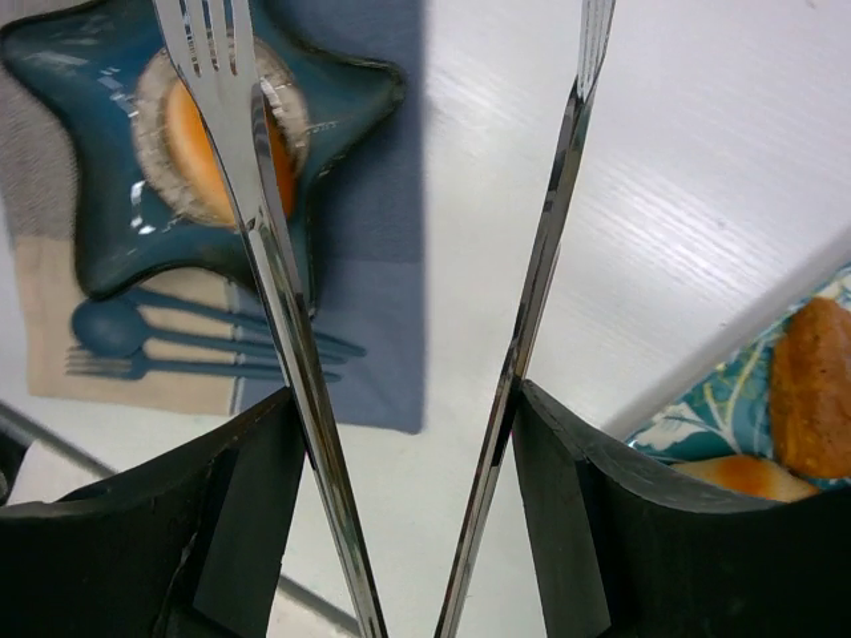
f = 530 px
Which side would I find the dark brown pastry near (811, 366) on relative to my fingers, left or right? right
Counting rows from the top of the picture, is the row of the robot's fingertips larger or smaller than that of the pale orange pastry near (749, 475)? smaller
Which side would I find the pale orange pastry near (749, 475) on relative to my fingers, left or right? right
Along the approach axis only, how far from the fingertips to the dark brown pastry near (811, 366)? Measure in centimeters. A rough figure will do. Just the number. 7
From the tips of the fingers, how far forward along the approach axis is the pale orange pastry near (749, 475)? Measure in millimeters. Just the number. 32
